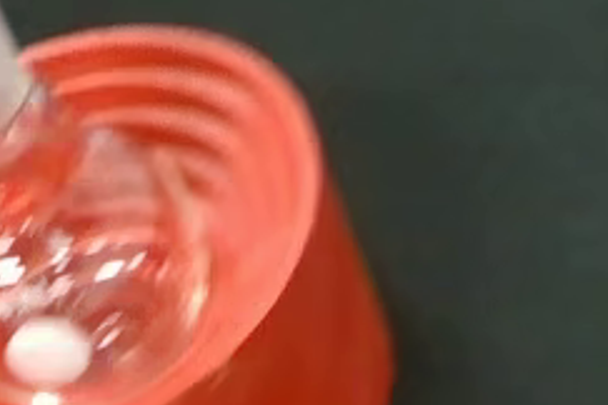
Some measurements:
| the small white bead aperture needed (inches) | 0.5 |
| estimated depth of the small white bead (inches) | 9.3 |
